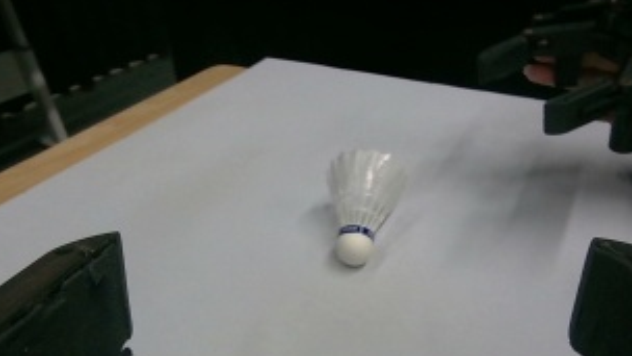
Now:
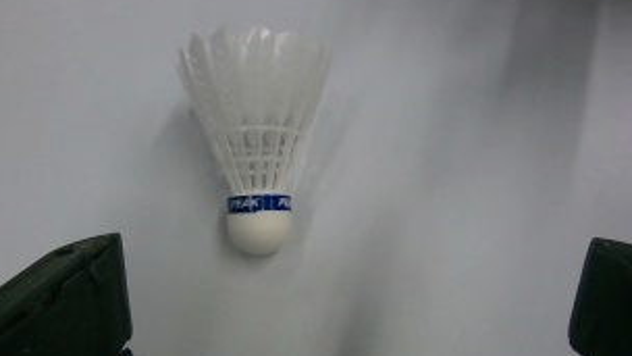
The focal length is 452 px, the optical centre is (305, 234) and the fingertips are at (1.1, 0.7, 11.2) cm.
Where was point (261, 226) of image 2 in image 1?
[356, 243]
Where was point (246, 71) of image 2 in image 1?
[364, 167]
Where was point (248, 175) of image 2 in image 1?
[354, 218]
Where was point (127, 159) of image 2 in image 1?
[284, 220]
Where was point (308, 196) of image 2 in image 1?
[385, 251]
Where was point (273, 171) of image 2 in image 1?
[368, 218]
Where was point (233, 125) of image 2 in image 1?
[351, 191]
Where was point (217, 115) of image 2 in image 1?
[343, 187]
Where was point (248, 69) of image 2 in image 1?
[365, 166]
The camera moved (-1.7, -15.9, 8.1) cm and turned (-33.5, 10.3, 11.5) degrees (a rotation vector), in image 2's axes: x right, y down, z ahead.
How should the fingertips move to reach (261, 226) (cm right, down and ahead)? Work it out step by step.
Match in image 1: (356, 243)
Lens distortion: small
Corrected for the turn = (356, 243) rotated by (33.5, -10.3, -11.5) degrees = (245, -55)
Disparity in y = -55 - 226 = -281 px
Pixels from centre = -55 - 234 = -289 px
Depth = (focal length * move down - pixels from centre * move ahead) / disparity = (452 * (-15.9) - (-289) * 8.1) / (-281) = (-7186.8 - (-2340.9)) / (-281) = -4845.9 / (-281) = 17.2 cm
Right of the camera = (x - centre x) * depth / focal length = (261 - 305) * 17.2 / 452 = -1.7 cm
Down from the camera = (y - centre y) * depth / focal length = (226 - 234) * 17.2 / 452 = -0.3 cm
From the fingertips = (right, down, depth) - fingertips = (-1.7, -0.3, 17.2) - (1.1, 0.7, 11.2) = (-2.8, -1.0, 6.0) cm
Between the fingers? no
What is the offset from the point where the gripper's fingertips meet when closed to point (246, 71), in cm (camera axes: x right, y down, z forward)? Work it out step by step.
Match in image 1: (364, 167)
Lens distortion: small
Corrected for the turn = (364, 167) rotated by (33.5, -10.3, -11.5) degrees = (234, -175)
Disparity in y = -175 - 71 = -246 px
Pixels from centre = -175 - 234 = -409 px
Depth = (focal length * move down - pixels from centre * move ahead) / disparity = (452 * (-15.9) - (-409) * 8.1) / (-246) = (-7186.8 - (-3312.9)) / (-246) = -3873.9 / (-246) = 15.7 cm
Right of the camera = (x - centre x) * depth / focal length = (246 - 305) * 15.7 / 452 = -2.0 cm
Down from the camera = (y - centre y) * depth / focal length = (71 - 234) * 15.7 / 452 = -5.7 cm
From the fingertips = (right, down, depth) - fingertips = (-2.0, -5.7, 15.7) - (1.1, 0.7, 11.2) = (-3.1, -6.4, 4.5) cm
Between the fingers? no
